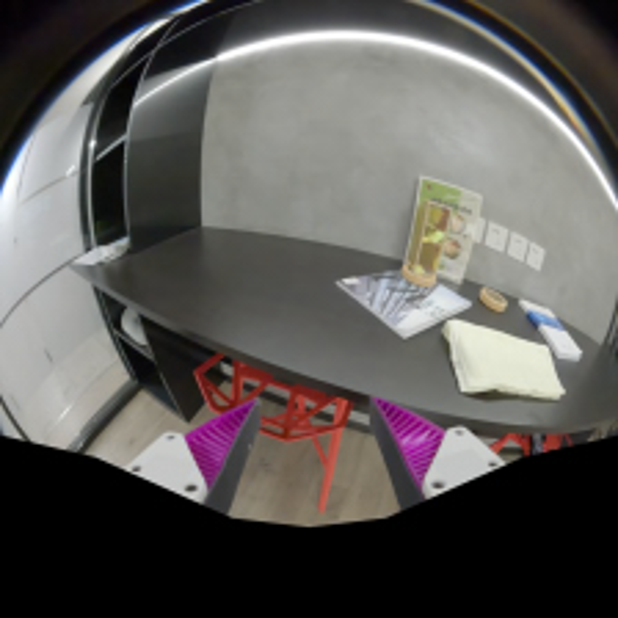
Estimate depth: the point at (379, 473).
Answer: approximately 104.2 centimetres
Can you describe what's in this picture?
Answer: A wide, fisheye view shows a dark desk against a grey wall, with a magazine, an upright green picture or booklet, a folded cream cloth and a few small items on its right side. Red chairs with open frames are tucked under the desk, and white and black cabinets stand on the left. Two gripper fingers with purple ridged pads reach in from the bottom.
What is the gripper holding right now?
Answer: Nothing, it's empty.
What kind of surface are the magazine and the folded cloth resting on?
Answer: They are on a smooth, dark grey desktop with a curved-looking edge.
